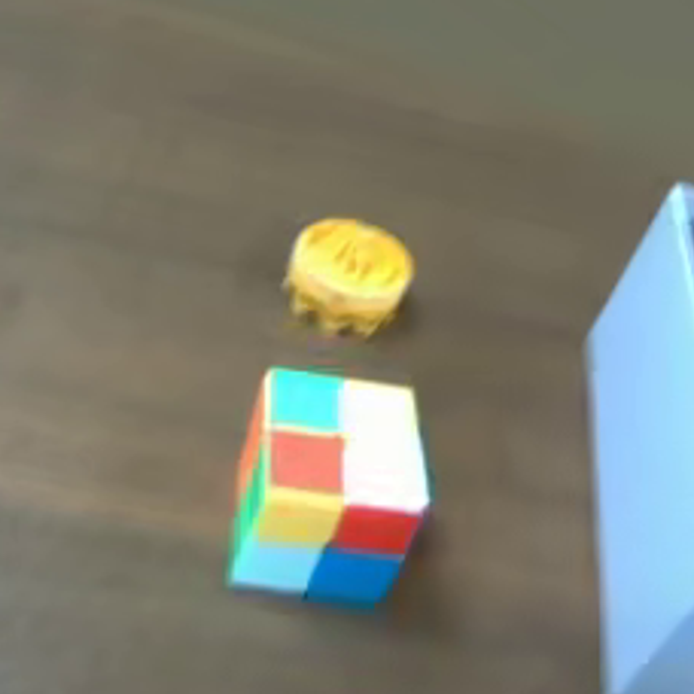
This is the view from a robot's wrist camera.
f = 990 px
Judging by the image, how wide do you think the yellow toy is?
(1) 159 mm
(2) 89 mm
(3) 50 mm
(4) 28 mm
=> 3
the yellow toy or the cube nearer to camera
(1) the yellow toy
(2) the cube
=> 2
